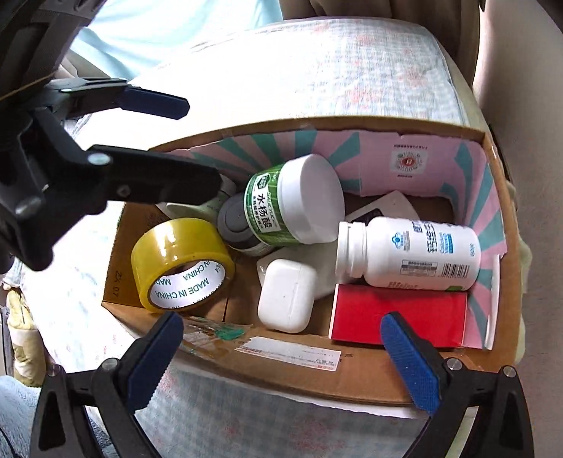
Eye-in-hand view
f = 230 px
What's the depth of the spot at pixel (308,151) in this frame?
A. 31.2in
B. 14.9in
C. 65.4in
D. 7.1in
D
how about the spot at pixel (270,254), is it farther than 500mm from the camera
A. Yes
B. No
B
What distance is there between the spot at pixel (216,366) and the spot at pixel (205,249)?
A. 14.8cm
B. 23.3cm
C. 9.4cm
C
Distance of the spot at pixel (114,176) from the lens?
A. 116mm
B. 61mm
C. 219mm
B
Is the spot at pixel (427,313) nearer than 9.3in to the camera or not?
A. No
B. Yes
B
